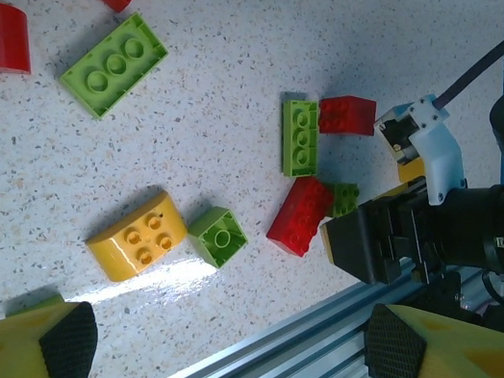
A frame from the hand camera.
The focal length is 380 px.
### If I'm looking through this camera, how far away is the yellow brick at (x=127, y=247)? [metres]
0.233 metres.

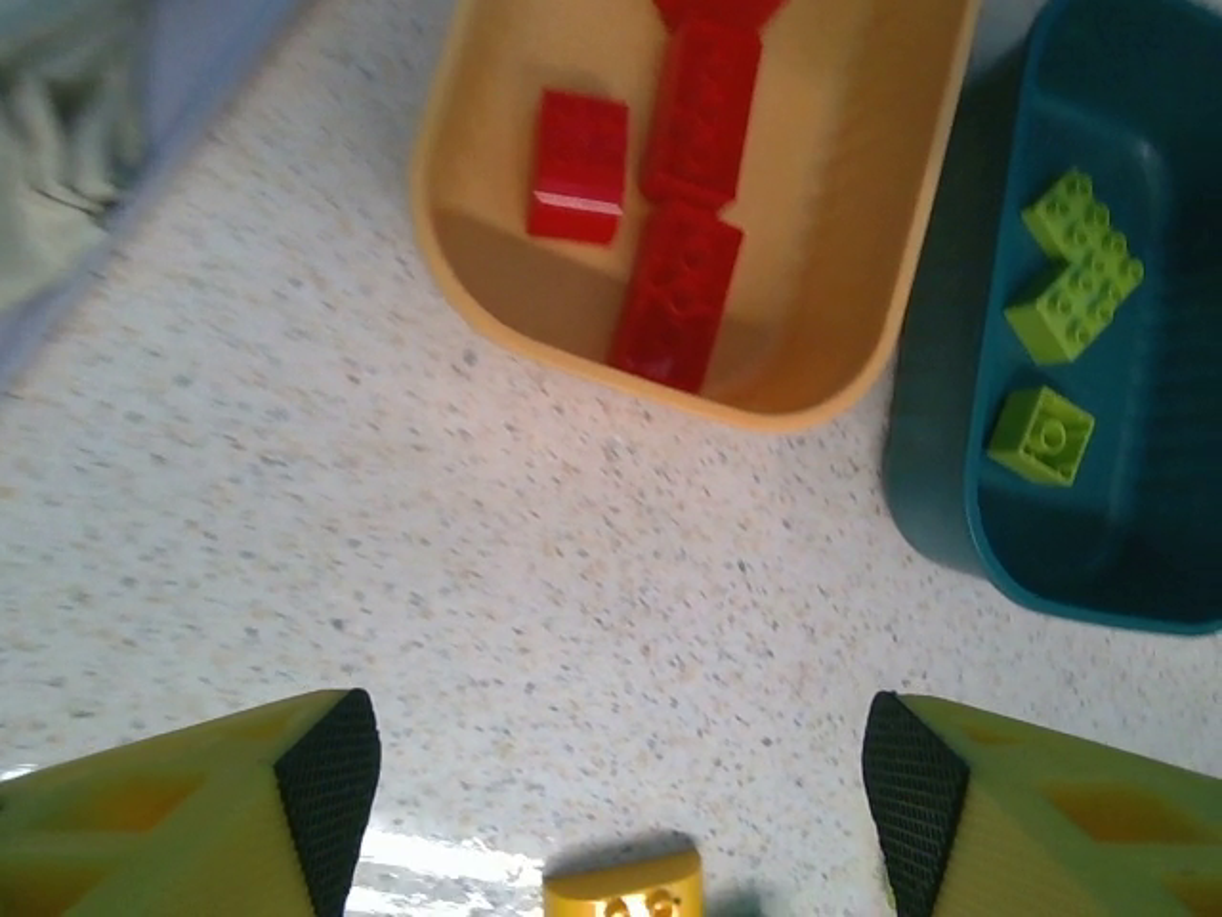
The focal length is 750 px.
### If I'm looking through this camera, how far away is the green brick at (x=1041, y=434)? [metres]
0.318 metres.

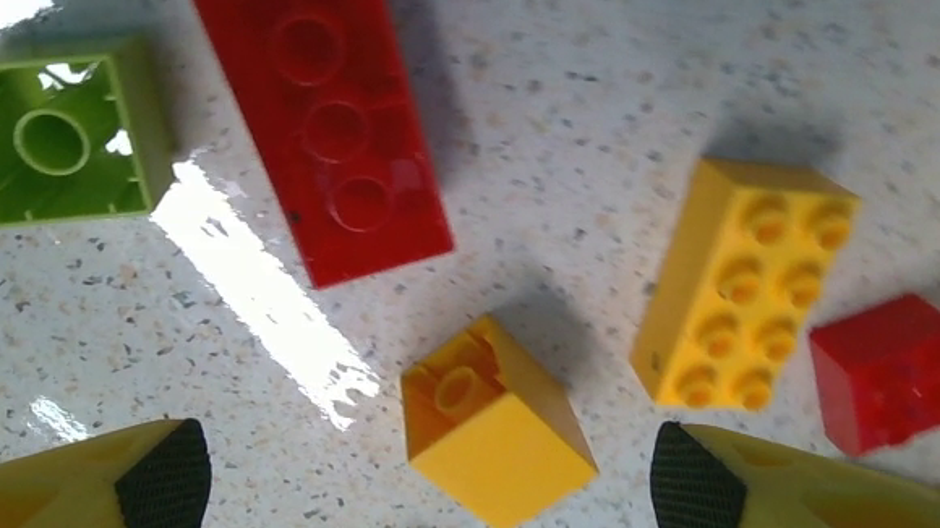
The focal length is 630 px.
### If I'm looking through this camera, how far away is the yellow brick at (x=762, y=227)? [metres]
0.142 metres.

